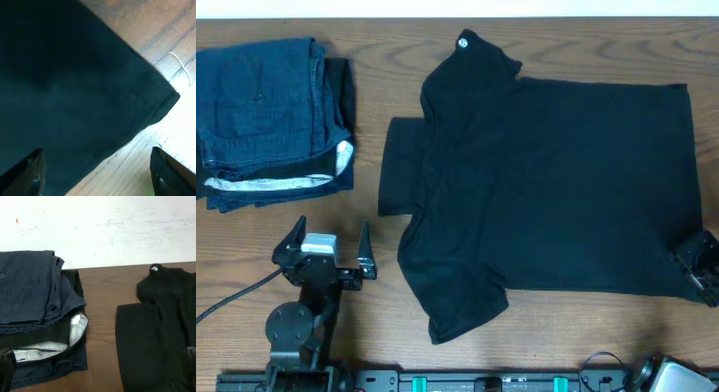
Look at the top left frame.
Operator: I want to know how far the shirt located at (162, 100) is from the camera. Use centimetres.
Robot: Estimated at 13.6 centimetres.
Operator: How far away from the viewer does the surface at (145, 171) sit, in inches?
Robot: Looks like 6.5 inches.
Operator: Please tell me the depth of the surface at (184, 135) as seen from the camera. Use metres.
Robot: Roughly 0.149 metres from the viewpoint.
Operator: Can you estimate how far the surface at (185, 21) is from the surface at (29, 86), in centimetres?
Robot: Around 11.8 centimetres.
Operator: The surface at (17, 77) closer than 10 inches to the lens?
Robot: yes
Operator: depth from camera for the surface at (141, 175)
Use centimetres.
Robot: It's 16.7 centimetres away.
